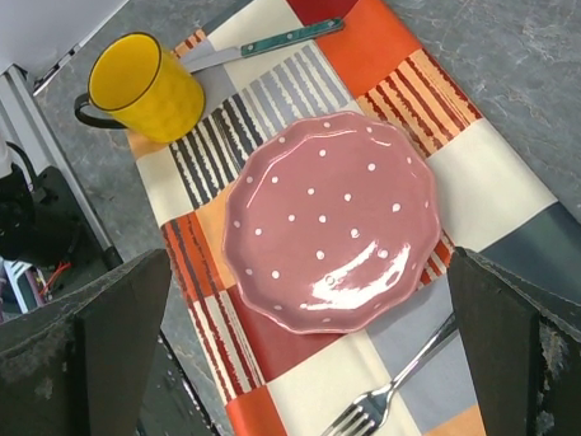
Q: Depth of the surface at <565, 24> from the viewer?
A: 16.1 in
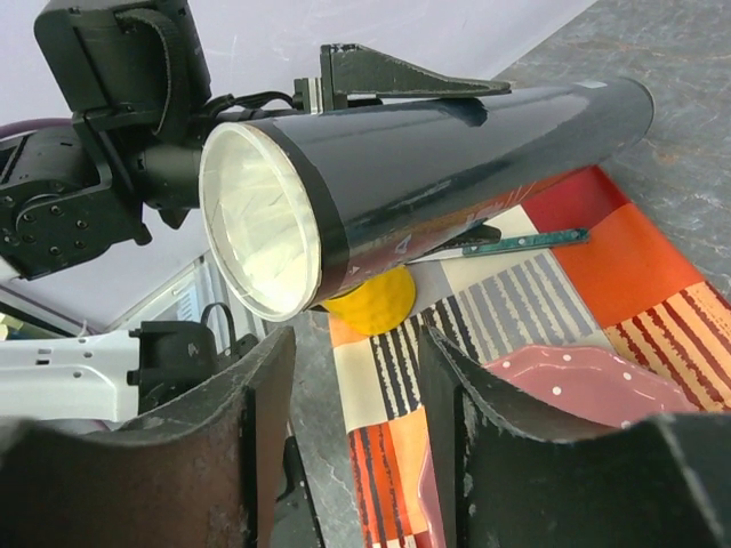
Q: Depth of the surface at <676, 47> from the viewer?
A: 18.4 in
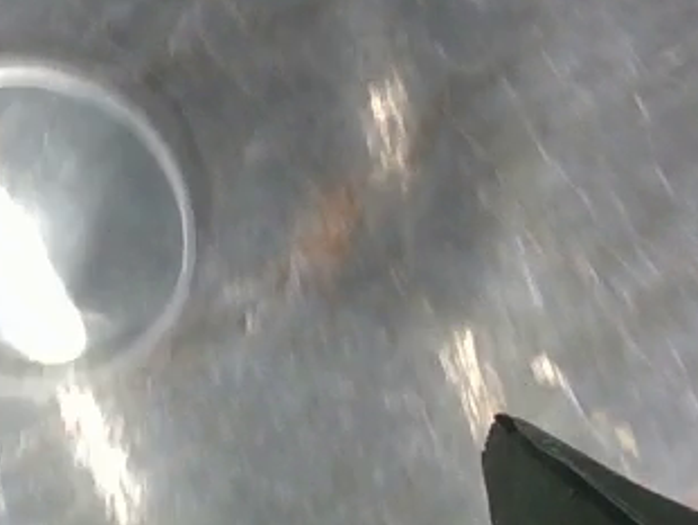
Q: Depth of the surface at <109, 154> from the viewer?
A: 6.6 in
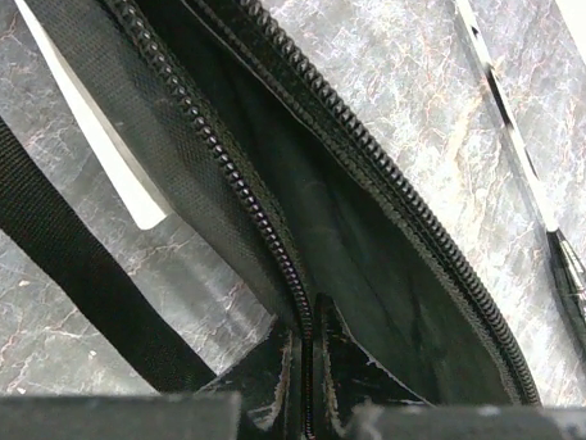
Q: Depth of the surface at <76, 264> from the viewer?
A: 8.8 in
